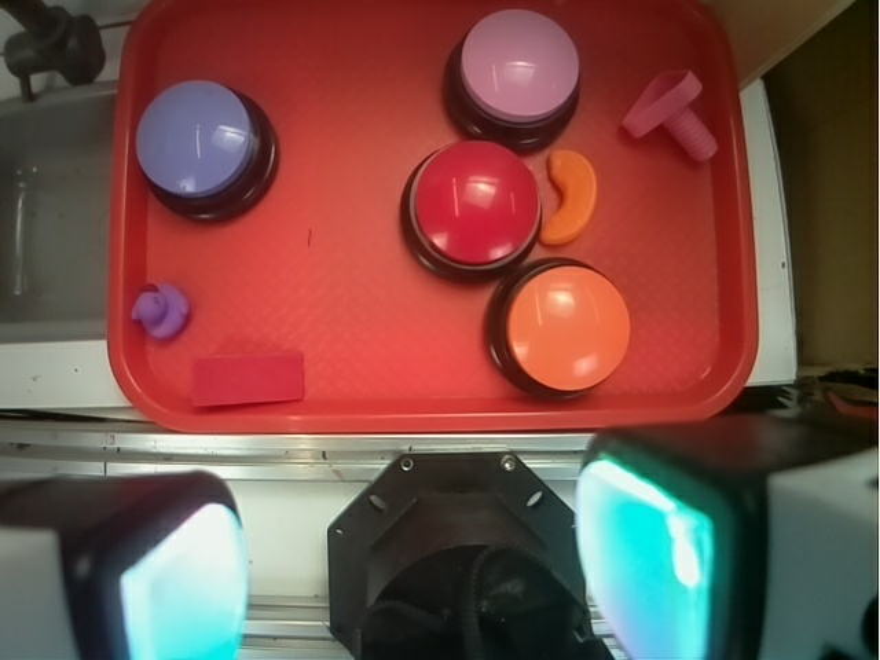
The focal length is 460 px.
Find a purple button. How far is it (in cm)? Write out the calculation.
Position in the image: (520, 68)
Edge pixels: (462, 66), (578, 66)
Span in the image = 578 − 462 = 116 px
True span ≈ 7.0 cm
Distance from the camera = focal length × true span ÷ span in the image = 460 × 7.0 ÷ 116 = 27.8 cm
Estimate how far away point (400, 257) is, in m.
0.288
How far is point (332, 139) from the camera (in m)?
0.290
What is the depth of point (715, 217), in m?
0.293
